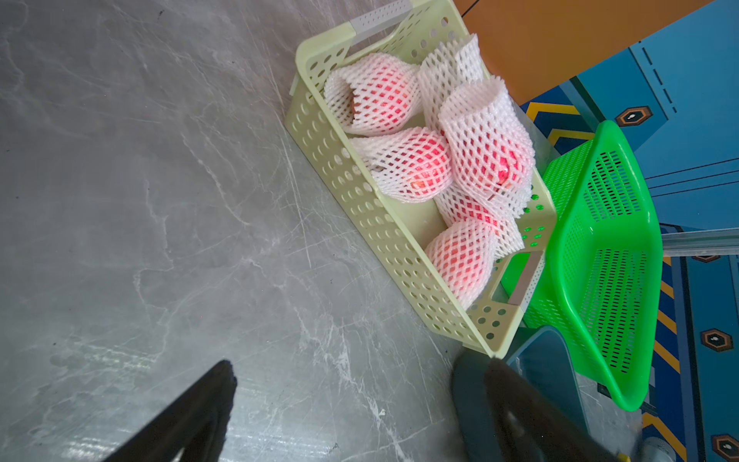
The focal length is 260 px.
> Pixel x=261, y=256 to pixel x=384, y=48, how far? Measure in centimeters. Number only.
23.8
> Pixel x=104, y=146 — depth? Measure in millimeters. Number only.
182
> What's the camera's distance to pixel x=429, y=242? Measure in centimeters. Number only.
28.8
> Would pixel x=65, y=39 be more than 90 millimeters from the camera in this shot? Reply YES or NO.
YES
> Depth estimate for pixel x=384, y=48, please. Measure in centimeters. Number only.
27.8
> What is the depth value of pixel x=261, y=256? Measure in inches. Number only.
8.8
